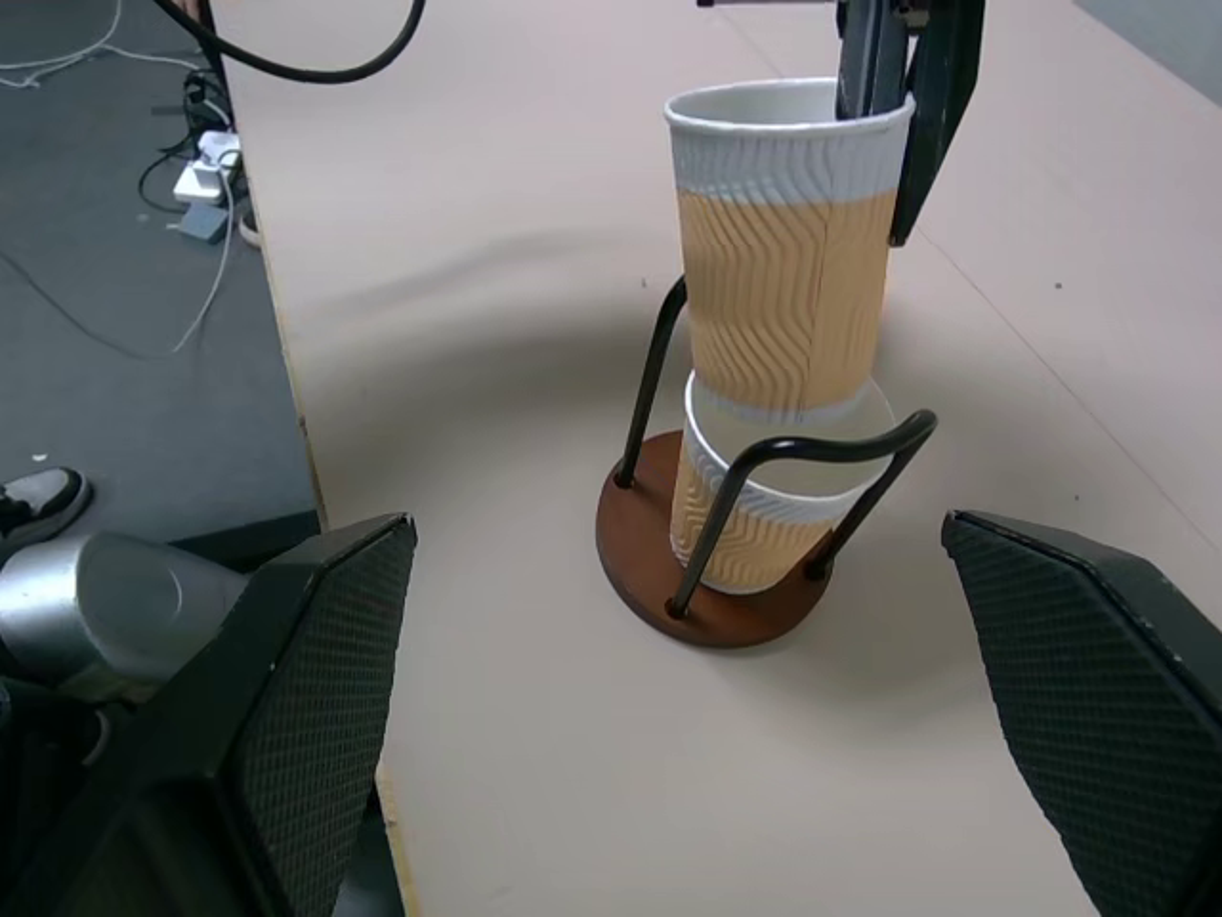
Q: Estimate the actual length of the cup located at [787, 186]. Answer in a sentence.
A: I'd put the cup located at [787, 186] at 93 mm.
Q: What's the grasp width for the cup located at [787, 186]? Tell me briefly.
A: Looks like 54 mm.
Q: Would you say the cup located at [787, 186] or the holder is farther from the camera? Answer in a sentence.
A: The holder is the more distant one.
